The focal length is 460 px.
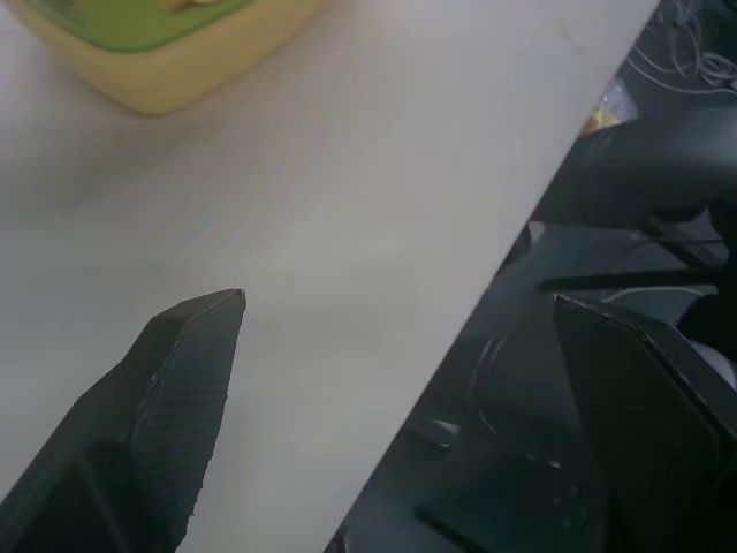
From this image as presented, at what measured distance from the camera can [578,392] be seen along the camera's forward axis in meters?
0.087

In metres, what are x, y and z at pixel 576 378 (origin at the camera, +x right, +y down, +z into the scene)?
(0.040, 0.019, 0.087)

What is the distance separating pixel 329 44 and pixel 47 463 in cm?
19.3

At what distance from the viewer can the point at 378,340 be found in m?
0.162

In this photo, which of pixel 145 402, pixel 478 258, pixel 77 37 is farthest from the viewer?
pixel 478 258

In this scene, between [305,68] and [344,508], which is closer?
[344,508]

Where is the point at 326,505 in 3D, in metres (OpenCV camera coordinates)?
(-0.012, 0.068, 0.136)

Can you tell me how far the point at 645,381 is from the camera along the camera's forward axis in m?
0.069

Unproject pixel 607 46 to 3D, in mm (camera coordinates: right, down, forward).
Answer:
(128, -124, 239)

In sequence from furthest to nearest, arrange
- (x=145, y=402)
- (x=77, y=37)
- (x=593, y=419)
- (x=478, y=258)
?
(x=478, y=258) → (x=77, y=37) → (x=593, y=419) → (x=145, y=402)

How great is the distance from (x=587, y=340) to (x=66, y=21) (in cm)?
15.6

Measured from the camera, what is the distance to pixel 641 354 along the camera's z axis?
7.1cm

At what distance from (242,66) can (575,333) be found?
0.146 meters

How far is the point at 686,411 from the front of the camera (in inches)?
2.43

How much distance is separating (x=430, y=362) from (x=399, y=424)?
0.025m

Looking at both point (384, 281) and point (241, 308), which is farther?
point (384, 281)

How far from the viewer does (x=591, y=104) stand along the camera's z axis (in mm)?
224

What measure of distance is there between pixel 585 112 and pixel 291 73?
14.3 cm

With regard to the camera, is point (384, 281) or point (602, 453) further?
point (384, 281)

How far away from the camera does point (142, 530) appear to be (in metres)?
0.061

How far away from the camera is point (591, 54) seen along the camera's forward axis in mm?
235

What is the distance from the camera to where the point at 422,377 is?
16.2 centimetres

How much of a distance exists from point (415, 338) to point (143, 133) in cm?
12.7
